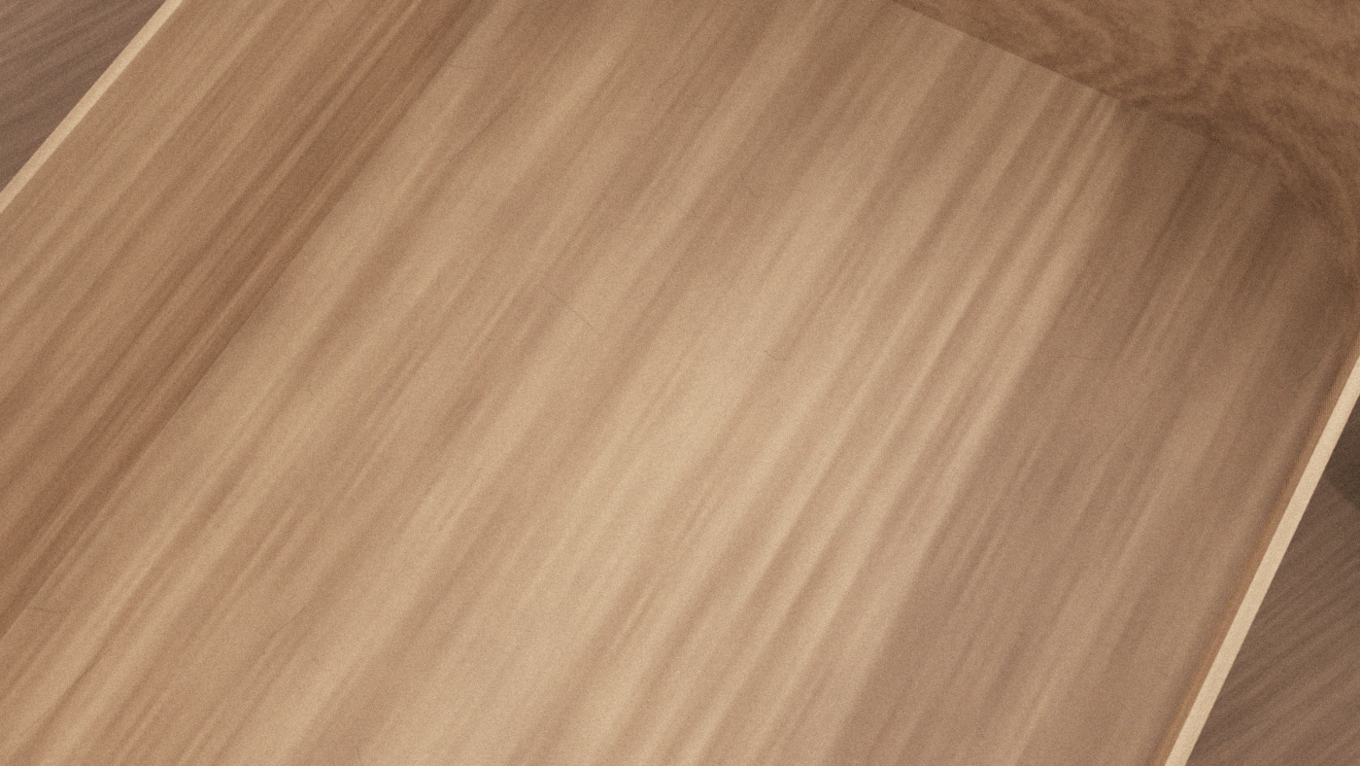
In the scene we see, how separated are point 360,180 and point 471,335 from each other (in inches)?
1.55

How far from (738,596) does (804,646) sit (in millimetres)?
14

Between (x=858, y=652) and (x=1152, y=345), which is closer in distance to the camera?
(x=858, y=652)

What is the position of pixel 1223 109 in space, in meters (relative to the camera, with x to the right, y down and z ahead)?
(0.099, -0.050, 0.422)

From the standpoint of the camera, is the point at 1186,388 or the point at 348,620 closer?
the point at 348,620

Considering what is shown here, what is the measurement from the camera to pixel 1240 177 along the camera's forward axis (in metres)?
0.426

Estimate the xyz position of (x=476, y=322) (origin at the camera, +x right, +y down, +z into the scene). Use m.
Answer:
(-0.036, -0.011, 0.407)

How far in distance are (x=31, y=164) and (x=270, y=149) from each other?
2.64 inches

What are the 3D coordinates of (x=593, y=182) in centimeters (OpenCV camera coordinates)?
(-1.6, -3.7, 42.3)

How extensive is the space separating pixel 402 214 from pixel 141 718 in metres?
0.104

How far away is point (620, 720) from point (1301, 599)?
116 mm

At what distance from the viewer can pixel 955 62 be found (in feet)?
1.437

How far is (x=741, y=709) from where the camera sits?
372mm

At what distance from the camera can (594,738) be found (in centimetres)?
36.9

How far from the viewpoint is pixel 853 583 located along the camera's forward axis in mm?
383

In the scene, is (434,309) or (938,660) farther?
(434,309)

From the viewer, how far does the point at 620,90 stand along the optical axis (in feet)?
1.421

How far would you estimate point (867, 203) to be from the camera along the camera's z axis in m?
0.421

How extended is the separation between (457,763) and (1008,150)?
0.154 m

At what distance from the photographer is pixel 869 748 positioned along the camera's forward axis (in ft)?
1.210

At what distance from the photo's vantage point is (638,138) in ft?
1.403
